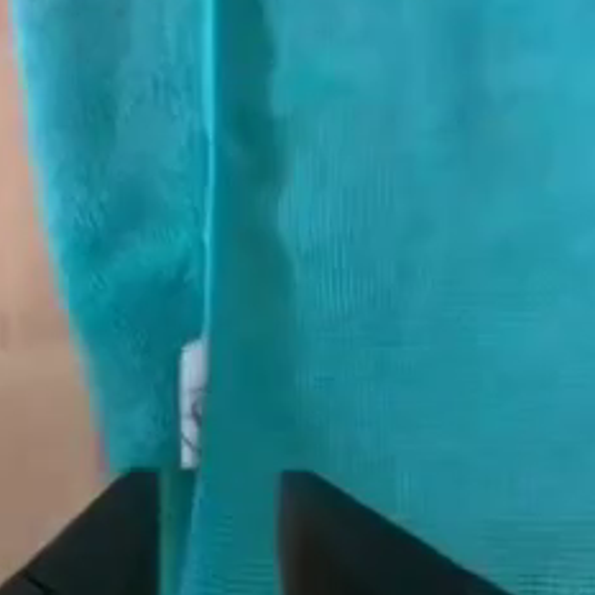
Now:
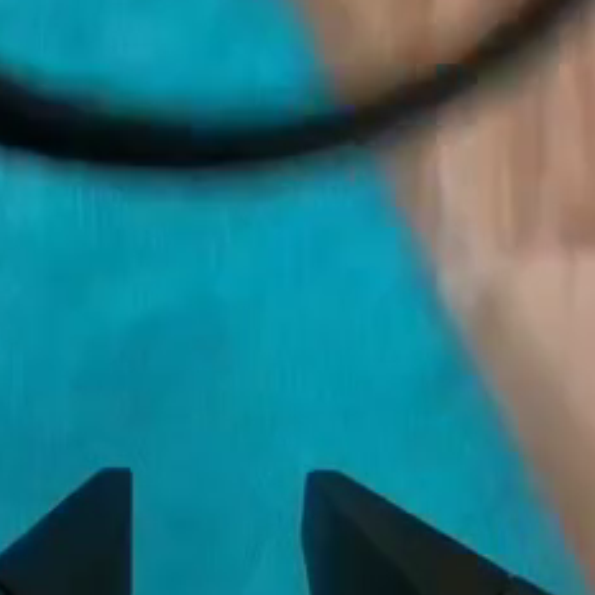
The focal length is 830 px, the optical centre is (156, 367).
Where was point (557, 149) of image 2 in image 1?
out of view
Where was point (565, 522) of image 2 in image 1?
out of view
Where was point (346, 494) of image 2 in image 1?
on the gripper
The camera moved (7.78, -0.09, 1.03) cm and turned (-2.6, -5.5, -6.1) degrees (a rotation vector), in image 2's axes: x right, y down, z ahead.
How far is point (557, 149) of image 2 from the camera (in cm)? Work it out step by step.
Same point in image 1: out of view, so can't triangulate
Estimated depth ~ 17.0 cm
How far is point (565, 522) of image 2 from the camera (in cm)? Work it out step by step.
Same point in image 1: out of view, so can't triangulate
Estimated depth ~ 15.9 cm
